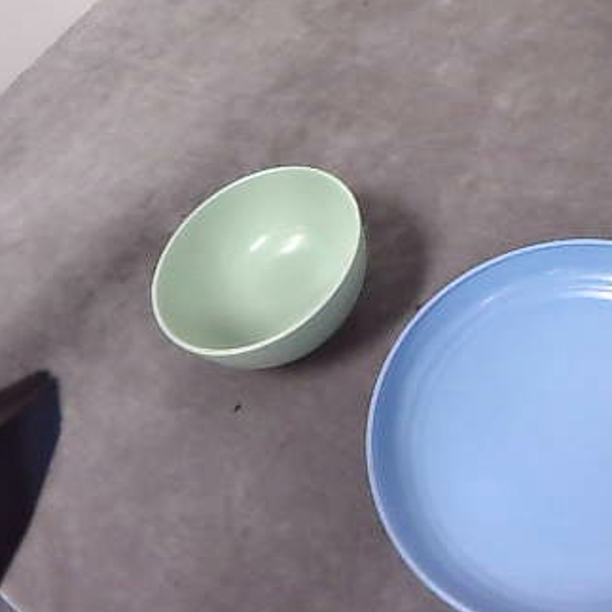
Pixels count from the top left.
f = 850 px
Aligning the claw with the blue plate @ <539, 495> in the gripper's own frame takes 7.8 centimeters to the right and 20.8 centimeters down.
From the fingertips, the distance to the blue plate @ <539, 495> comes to 31.2 centimeters.
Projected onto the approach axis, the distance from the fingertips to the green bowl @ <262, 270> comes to 39.3 centimeters.
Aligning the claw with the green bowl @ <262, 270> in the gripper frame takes 7.1 centimeters to the left and 17.6 centimeters down.
